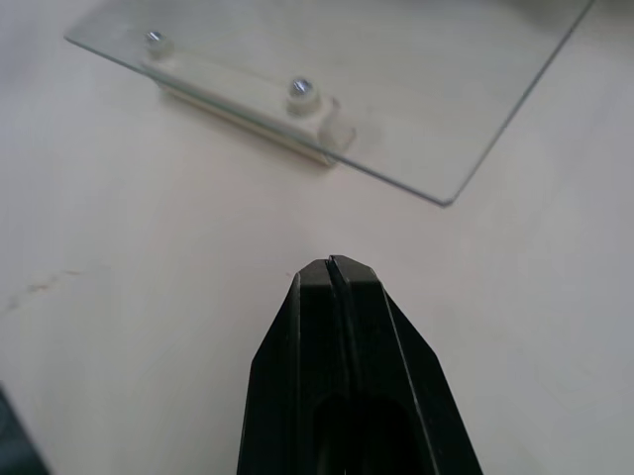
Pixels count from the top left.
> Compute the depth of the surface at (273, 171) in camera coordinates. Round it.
17 cm
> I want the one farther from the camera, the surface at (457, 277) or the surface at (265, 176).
The surface at (265, 176)
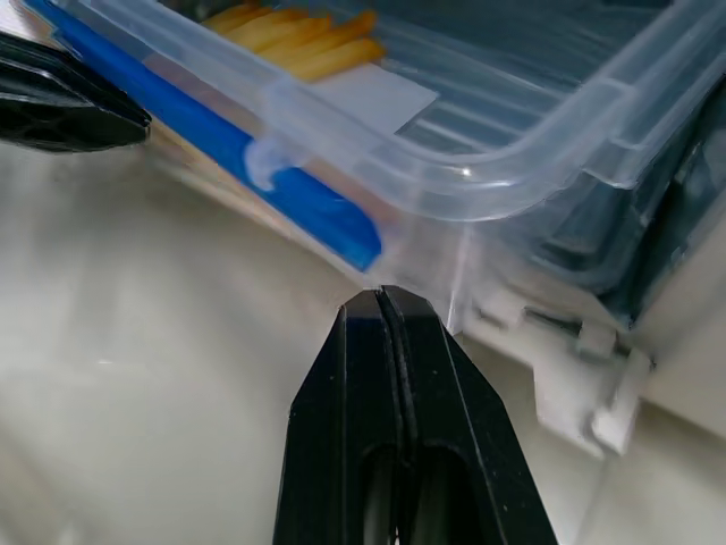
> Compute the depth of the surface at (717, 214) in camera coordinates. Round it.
9 cm
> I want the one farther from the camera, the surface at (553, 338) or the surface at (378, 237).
The surface at (553, 338)
